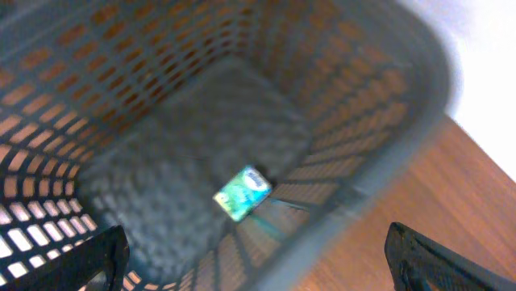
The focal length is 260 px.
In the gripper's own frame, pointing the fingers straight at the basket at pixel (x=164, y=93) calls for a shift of 15.2 cm left and 3.6 cm down.
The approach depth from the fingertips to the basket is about 34.0 cm.
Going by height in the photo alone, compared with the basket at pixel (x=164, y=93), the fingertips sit lower.
